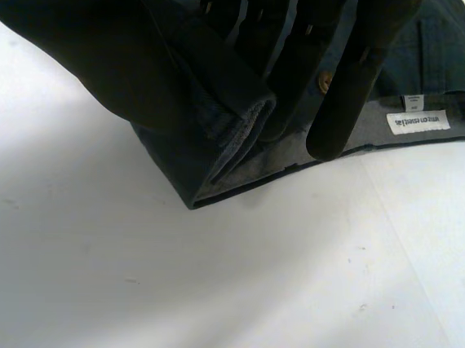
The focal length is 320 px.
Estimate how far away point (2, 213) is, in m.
0.16
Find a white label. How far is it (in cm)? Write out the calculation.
Pixel: (418, 121)
Endpoints: (417, 112), (419, 132)
Size in pixels = √((419 - 417)² + (132 - 112)²) = 20 px
Real size ≈ 1.6 cm
Depth = focal length × real size / size in pixels = 320 × 1.6 / 20 = 25.6 cm
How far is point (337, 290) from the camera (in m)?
0.20
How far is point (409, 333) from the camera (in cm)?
20.5
